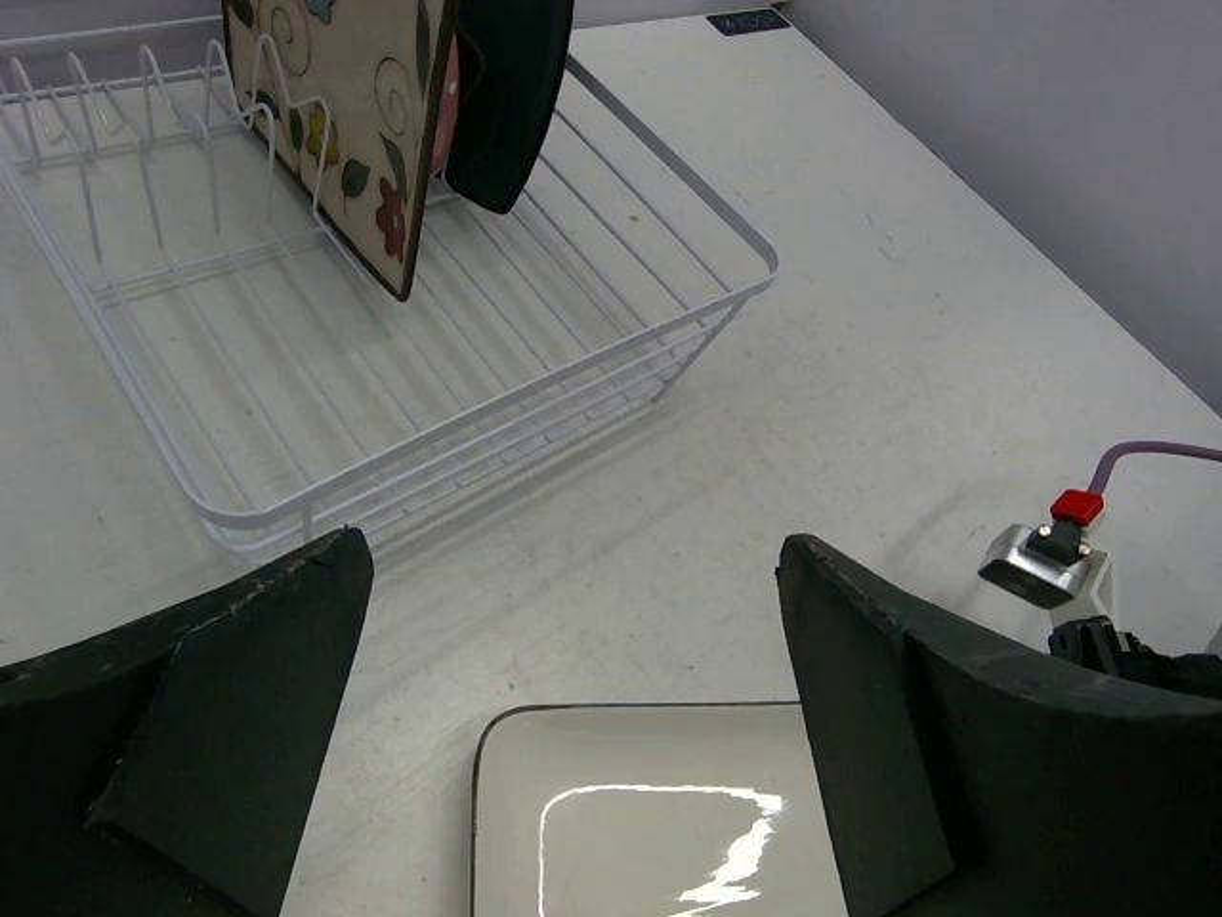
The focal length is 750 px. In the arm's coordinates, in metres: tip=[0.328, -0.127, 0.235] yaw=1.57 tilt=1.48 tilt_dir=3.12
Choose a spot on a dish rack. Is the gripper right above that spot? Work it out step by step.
Dish rack: at (308, 402)
Where the gripper would land: (435, 778)
Offset right in the picture ~ -0.093 m
Offset up in the picture ~ 0.183 m
Picture right, in the arm's axes = (cos(yaw), sin(yaw)) = (cos(1.57), sin(1.57)) = (0.001, 1.000)
Picture up, in the arm's axes = (-sin(yaw), cos(yaw)) = (-1.000, 0.001)
Move = offset right * picture right + offset up * picture up = -0.093 * (0.001, 1.000) + 0.183 * (-1.000, 0.001) = (-0.183, -0.093) m
Goal = tip + move = (0.328, -0.127) + (-0.183, -0.093) = (0.145, -0.220) m
Length of the move = sqrt((-0.183)**2 + (-0.093)**2) = 0.205 m
Lined up (within 0.02 m)? 0.205 >= 0.02, so no
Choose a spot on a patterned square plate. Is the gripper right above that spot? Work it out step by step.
Patterned square plate: at (363, 56)
Where the gripper would land: (435, 778)
Offset right in the picture ~ -0.092 m
Offset up in the picture ~ 0.306 m
Picture right, in the arm's axes = (cos(yaw), sin(yaw)) = (cos(1.57), sin(1.57)) = (0.001, 1.000)
Picture up, in the arm's axes = (-sin(yaw), cos(yaw)) = (-1.000, 0.001)
Move = offset right * picture right + offset up * picture up = -0.092 * (0.001, 1.000) + 0.306 * (-1.000, 0.001) = (-0.306, -0.092) m
Goal = tip + move = (0.328, -0.127) + (-0.306, -0.092) = (0.022, -0.219) m
Length of the move = sqrt((-0.306)**2 + (-0.092)**2) = 0.320 m
Lined up (within 0.02 m)? 0.320 >= 0.02, so no
